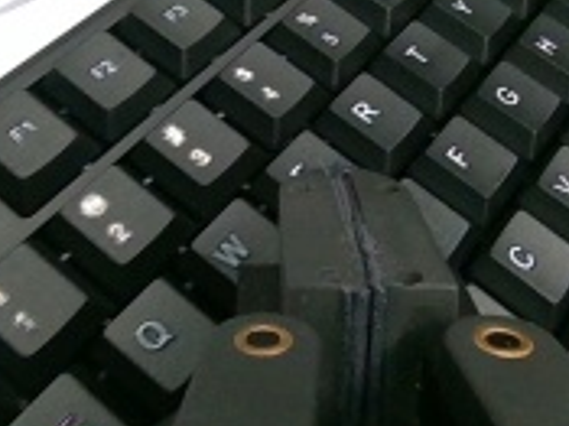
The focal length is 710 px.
Query: Looking at this photo, what's the depth of point (112, 255)? Use a full sentence.
Result: By my estimate, point (112, 255) is 10.9cm from the camera.
Query: Tell me how far into the scene the keyboard located at (434, 69) sits, measured from the camera. Use a full sentence.
Result: Along the camera's viewing axis, the keyboard located at (434, 69) is 13.9cm out.
Query: Find the distance between point (401, 323) and the camera. Use a full sentence.
Result: The camera's distance to point (401, 323) comes out to 7.1cm.
